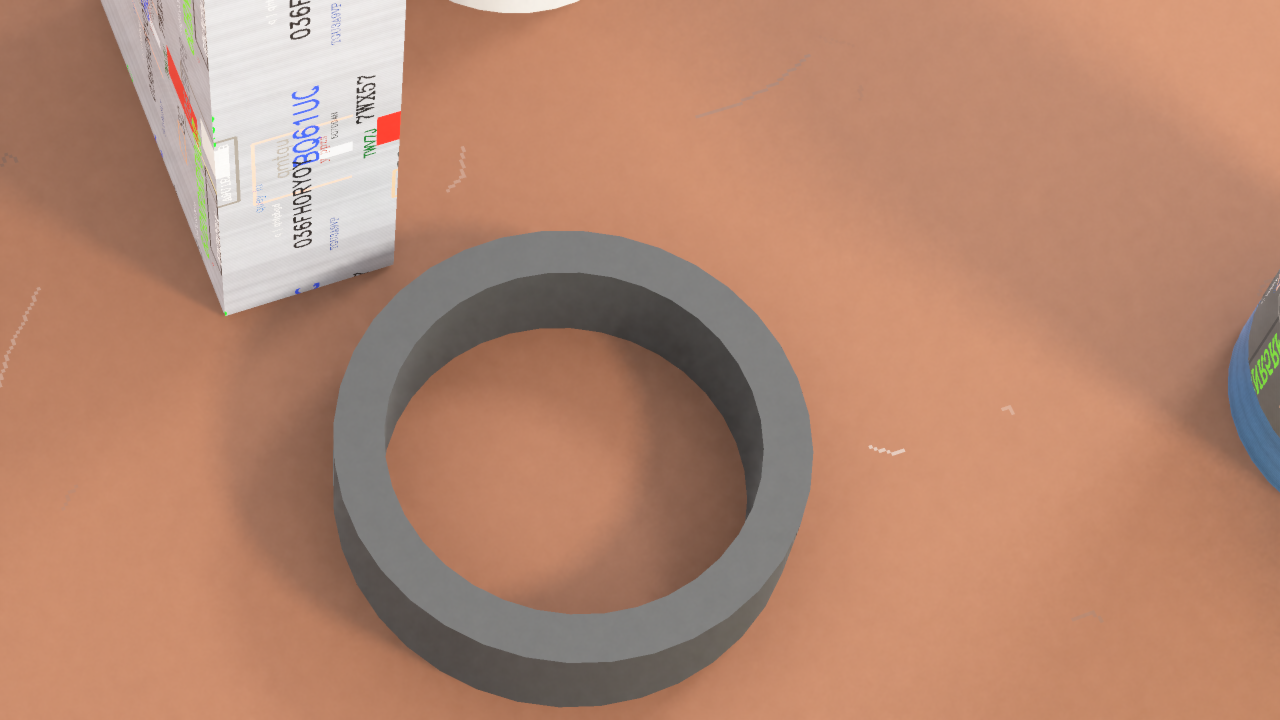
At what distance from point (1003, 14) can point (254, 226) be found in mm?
191

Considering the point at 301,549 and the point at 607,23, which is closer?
the point at 301,549

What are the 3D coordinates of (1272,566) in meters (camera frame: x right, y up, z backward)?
(0.133, -0.044, -0.566)

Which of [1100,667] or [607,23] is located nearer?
[1100,667]

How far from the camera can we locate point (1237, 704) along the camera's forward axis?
550 millimetres

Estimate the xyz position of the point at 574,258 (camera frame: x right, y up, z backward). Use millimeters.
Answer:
(-14, 21, -555)

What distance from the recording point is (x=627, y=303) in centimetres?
56.2

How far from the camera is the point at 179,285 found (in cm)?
57.0

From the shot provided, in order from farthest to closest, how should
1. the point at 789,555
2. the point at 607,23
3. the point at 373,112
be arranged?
the point at 607,23 > the point at 789,555 > the point at 373,112

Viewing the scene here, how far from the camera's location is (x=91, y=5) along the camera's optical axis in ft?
1.971

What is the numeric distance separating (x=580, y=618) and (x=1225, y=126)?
0.205 meters

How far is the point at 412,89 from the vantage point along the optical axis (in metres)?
0.599

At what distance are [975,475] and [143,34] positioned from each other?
7.73 inches

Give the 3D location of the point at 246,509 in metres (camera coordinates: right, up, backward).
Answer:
(-0.080, -0.030, -0.548)

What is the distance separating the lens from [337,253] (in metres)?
0.563

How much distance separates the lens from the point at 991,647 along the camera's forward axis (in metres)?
0.551

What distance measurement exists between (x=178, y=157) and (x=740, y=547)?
144mm

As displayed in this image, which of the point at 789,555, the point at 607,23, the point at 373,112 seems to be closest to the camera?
the point at 373,112

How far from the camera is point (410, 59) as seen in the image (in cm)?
60.3

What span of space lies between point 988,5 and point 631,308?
12.7 centimetres

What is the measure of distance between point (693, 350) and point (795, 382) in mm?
27

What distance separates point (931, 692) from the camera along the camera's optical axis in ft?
1.786

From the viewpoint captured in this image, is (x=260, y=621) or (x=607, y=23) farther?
(x=607, y=23)
